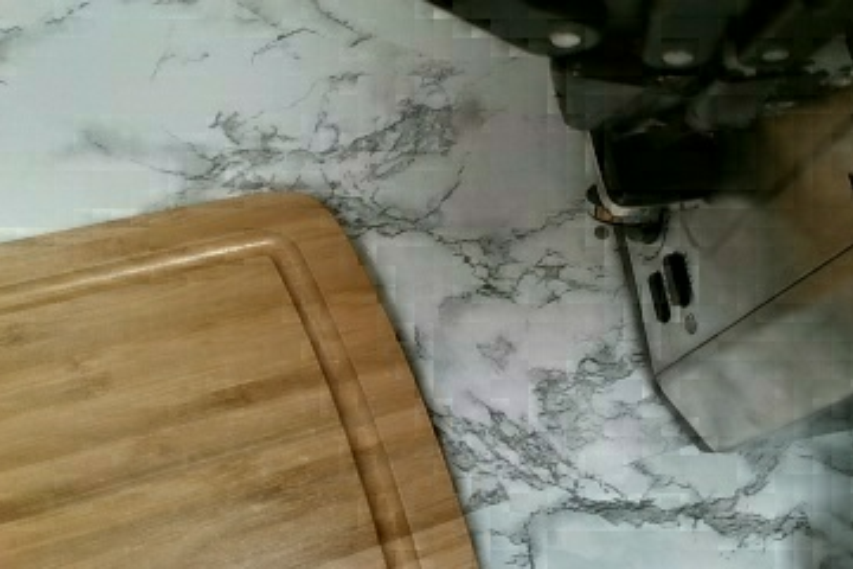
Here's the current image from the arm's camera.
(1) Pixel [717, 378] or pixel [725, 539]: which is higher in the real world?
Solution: It's pixel [717, 378].
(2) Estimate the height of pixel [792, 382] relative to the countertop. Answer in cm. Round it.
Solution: Its height is 9 cm.
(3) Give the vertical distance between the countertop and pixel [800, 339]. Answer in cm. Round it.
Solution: It's 10 cm up.
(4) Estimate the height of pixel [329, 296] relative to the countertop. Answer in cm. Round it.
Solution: Its height is 2 cm.
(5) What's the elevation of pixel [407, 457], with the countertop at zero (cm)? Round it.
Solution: Its height is 2 cm.
